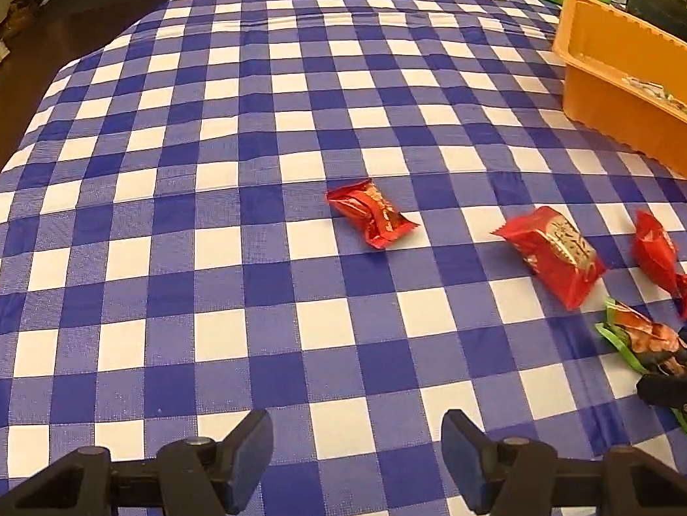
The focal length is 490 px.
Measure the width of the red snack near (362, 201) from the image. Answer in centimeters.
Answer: 2.3
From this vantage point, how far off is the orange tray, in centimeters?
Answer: 43.3
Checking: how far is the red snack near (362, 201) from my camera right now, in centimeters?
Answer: 27.7
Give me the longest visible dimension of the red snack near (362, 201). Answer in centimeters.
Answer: 4.4
